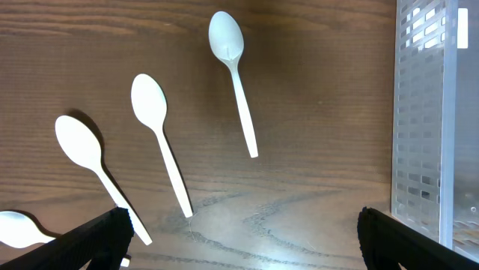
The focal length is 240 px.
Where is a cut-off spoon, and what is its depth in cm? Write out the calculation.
Pixel: (16, 228)
Endpoints: (27, 215), (27, 246)
Apparent size = 246 − 215 = 31 px
Real size ≈ 3.5 cm
Depth = focal length × real size / apparent size = 240 × 3.5 / 31 = 27.1 cm
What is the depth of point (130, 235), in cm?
9.9
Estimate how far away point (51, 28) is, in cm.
27.8
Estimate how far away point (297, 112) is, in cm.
27.1
